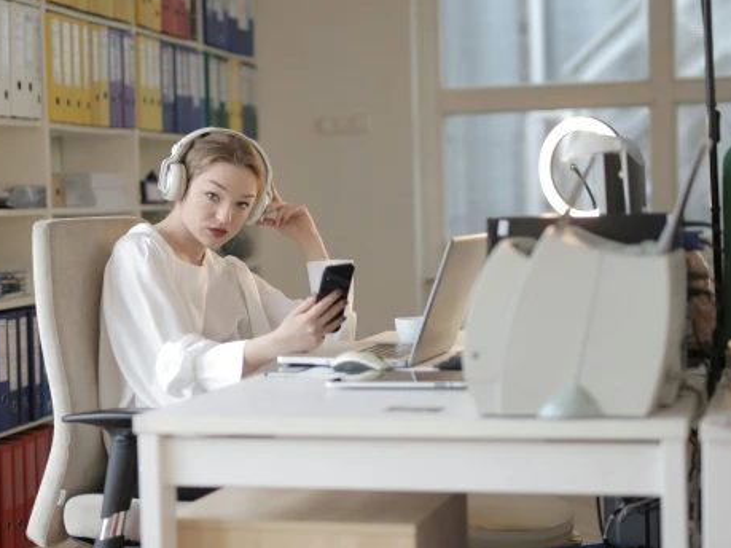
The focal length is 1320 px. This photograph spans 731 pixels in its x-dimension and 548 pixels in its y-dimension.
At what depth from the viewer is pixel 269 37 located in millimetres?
5520

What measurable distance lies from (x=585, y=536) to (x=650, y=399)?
8.88 feet

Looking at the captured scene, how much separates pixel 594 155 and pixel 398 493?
70 centimetres

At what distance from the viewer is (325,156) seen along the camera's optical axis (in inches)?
216

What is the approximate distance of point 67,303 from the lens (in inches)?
94.4

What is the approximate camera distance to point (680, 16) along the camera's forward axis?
5.38 metres

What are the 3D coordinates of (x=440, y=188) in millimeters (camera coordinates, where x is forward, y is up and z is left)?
(5581, 358, -313)

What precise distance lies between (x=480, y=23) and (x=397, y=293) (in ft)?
3.85

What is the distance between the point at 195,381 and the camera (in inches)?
93.1

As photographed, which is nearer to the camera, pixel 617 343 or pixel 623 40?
pixel 617 343

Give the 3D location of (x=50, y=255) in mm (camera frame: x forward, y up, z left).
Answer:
(2358, 33, 571)

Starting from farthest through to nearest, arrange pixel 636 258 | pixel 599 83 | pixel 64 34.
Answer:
pixel 599 83 > pixel 64 34 > pixel 636 258

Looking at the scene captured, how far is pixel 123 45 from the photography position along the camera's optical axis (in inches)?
170

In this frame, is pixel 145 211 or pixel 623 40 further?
pixel 623 40

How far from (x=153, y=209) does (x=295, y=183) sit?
1.12 metres

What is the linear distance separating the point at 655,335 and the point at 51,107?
106 inches

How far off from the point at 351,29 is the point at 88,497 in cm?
341

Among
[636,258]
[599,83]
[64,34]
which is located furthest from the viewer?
[599,83]

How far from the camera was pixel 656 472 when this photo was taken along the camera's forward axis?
1575 millimetres

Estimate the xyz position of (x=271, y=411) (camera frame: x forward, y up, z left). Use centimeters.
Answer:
(171, -18, 12)

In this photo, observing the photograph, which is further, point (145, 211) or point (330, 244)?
point (330, 244)

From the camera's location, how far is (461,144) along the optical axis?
5.58 meters

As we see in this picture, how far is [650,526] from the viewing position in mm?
3025
